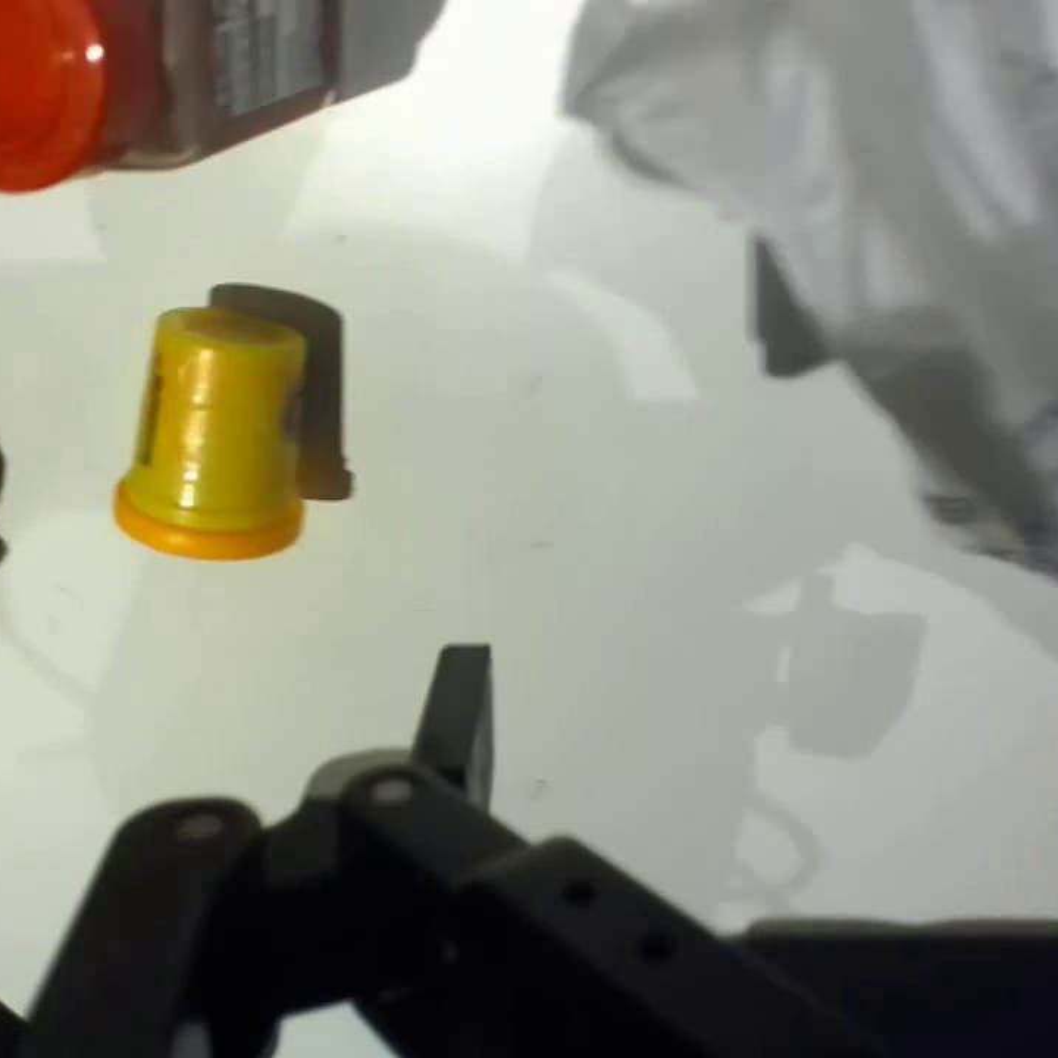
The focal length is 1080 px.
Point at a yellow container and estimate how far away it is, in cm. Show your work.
Location: (207, 504)
Edge pixels: (197, 557), (254, 318)
Size in the image = √((254 - 197)² + (557 - 318)²) = 246 px
Physical size ≈ 6.3 cm
Depth = focal length · physical size / size in the image = 1080 · 6.3 / 246 = 27.7 cm
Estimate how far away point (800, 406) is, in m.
0.288
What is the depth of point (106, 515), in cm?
34.1
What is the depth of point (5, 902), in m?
0.456
